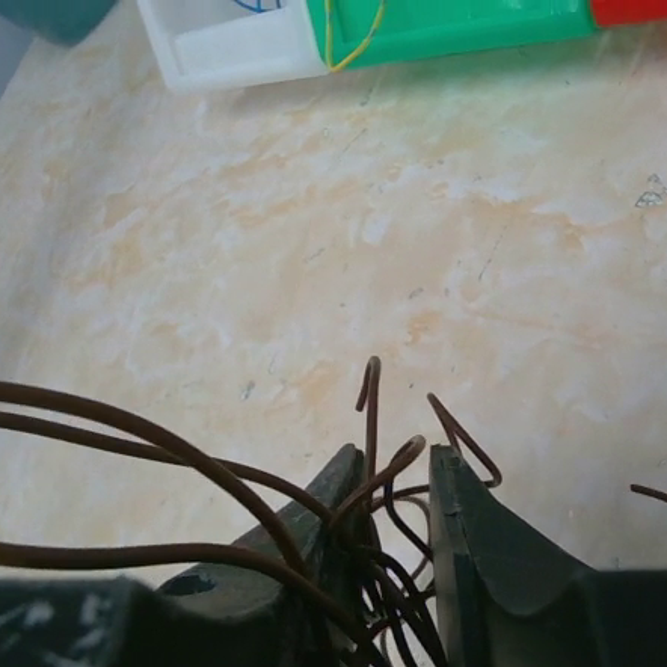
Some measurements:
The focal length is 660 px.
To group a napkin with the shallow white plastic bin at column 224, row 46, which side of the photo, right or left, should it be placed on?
Left
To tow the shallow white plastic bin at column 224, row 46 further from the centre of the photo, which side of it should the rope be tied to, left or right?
Left
